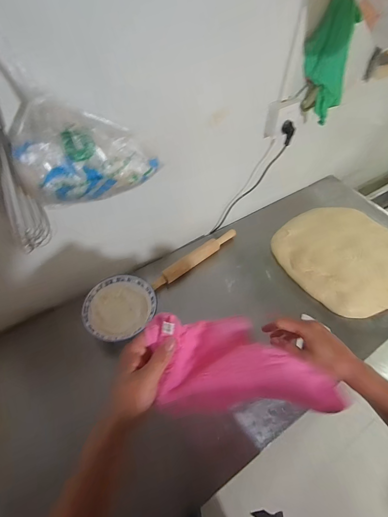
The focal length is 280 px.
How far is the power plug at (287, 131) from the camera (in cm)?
81.2
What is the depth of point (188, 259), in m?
0.90
